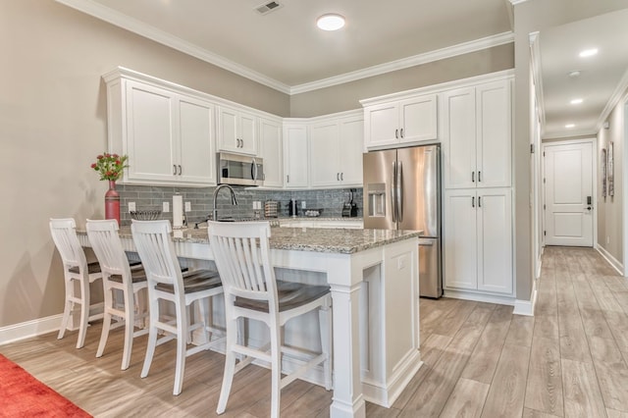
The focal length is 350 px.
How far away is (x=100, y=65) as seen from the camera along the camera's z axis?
330 centimetres

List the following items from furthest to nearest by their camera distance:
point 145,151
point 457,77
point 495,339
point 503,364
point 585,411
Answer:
point 457,77, point 145,151, point 495,339, point 503,364, point 585,411

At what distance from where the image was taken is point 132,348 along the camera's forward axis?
2.63 metres

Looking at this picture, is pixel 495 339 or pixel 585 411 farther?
pixel 495 339

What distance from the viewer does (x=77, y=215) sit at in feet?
10.3

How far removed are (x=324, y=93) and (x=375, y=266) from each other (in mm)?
4080

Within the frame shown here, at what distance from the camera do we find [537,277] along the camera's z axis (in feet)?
15.5

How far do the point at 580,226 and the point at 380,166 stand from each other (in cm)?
649

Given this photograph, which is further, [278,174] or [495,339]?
[278,174]

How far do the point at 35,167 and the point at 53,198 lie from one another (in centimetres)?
29

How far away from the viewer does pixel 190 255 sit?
218 cm

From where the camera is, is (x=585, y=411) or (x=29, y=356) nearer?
(x=585, y=411)

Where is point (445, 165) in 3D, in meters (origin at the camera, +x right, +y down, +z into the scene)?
(1.48, -0.49, 3.87)

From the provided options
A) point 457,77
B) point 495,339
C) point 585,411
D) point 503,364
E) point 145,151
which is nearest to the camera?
point 585,411

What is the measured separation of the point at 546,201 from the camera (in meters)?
8.13

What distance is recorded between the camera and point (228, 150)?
4.12m

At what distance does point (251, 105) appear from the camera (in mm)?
4977

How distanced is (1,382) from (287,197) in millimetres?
3983

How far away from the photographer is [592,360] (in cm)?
229

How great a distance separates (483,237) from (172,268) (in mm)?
3076

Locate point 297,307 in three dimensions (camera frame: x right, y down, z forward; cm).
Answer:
(-8, 49, 172)

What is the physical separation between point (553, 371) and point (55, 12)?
4.72 meters

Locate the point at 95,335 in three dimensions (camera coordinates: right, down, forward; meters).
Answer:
(-1.82, 1.05, 2.88)
